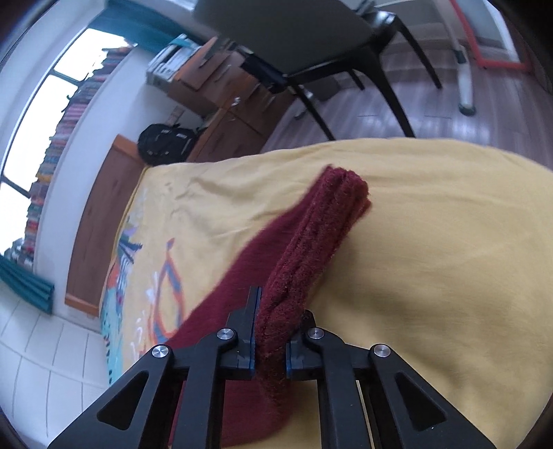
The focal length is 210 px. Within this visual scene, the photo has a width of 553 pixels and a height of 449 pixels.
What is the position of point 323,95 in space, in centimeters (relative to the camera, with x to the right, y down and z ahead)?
(32.7, -90.3, 113.2)

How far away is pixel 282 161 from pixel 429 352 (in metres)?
0.24

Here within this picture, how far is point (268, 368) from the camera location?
8.0 centimetres

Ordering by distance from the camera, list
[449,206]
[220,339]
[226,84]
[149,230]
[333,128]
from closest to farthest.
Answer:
1. [220,339]
2. [449,206]
3. [149,230]
4. [333,128]
5. [226,84]

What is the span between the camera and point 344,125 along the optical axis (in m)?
0.96

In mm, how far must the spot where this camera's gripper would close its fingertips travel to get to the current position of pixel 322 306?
33

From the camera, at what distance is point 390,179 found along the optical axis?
0.14m

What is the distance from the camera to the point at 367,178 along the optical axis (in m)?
0.15

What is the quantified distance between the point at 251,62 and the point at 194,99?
0.51m

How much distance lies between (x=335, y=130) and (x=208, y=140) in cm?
81.8

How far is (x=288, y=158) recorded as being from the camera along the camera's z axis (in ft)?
0.80

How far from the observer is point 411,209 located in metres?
0.12

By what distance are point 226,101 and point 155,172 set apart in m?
0.68

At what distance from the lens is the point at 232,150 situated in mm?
1389

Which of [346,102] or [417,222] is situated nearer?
[417,222]

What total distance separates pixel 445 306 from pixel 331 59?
26.50 inches

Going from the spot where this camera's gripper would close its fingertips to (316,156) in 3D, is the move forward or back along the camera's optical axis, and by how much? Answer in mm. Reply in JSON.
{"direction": "forward", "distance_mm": 83}

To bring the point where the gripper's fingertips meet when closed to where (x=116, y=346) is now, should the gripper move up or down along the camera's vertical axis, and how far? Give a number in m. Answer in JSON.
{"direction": "down", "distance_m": 0.502}

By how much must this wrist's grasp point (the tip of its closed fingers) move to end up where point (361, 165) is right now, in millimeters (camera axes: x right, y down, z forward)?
(75, -97, 36)

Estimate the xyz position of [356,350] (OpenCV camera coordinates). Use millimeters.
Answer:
(32, 44, 69)

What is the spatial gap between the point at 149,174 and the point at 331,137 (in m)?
1.15

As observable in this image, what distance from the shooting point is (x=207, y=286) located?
245mm

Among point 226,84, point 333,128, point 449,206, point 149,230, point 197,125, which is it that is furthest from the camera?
point 197,125

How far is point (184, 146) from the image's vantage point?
126.7 centimetres

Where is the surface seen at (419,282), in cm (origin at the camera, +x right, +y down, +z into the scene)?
(7.9, 2.5, 9.3)

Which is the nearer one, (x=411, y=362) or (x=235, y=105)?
(x=411, y=362)

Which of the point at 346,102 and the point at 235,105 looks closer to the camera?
the point at 346,102
